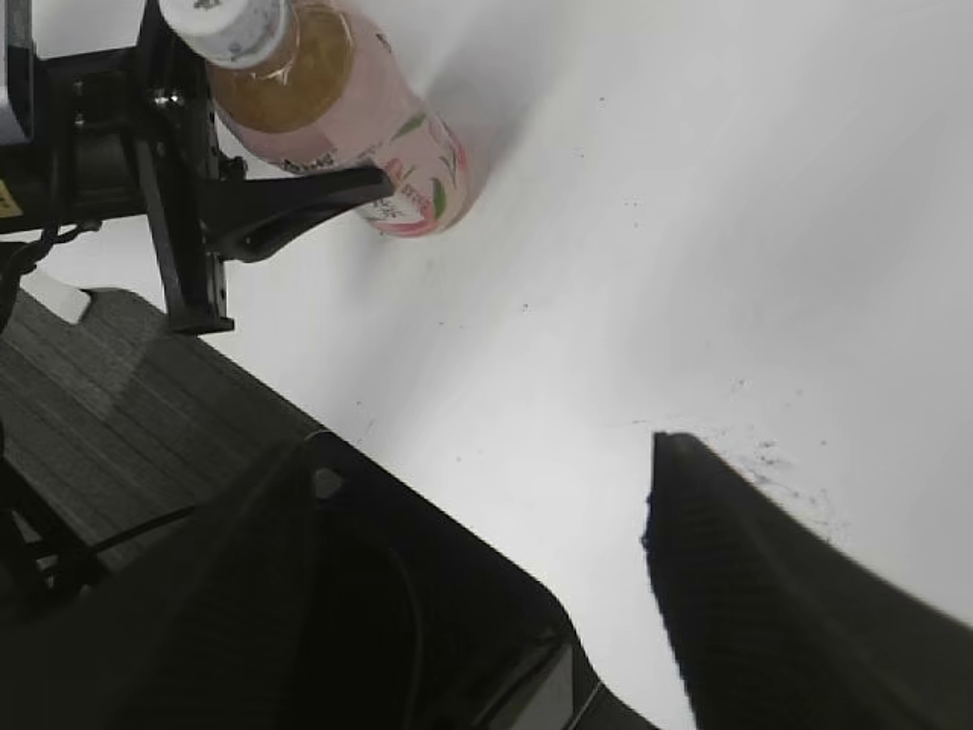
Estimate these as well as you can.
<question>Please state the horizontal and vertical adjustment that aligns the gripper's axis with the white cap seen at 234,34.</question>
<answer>Move 7.0 centimeters to the left and 6.3 centimeters up.</answer>
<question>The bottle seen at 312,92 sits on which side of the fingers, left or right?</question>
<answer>Left, judging by the image.</answer>
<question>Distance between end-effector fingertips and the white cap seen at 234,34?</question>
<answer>The gap is 17.0 centimeters.</answer>
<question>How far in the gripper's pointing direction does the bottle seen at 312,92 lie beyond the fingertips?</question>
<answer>16.1 centimeters along the approach axis.</answer>
